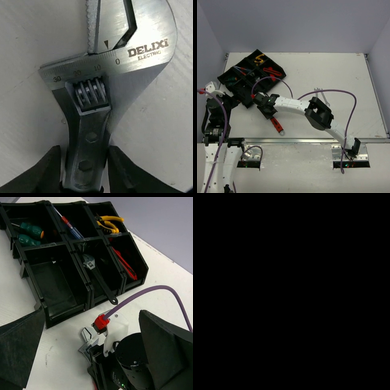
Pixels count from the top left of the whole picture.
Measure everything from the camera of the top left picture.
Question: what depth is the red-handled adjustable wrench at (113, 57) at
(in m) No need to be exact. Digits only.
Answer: 0.11

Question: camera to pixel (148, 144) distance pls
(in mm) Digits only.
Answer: 147

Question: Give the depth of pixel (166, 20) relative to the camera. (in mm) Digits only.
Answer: 111

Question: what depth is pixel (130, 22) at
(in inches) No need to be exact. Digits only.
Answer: 4

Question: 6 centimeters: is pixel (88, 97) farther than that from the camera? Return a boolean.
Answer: True

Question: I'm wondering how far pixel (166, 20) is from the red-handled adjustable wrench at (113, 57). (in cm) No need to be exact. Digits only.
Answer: 3

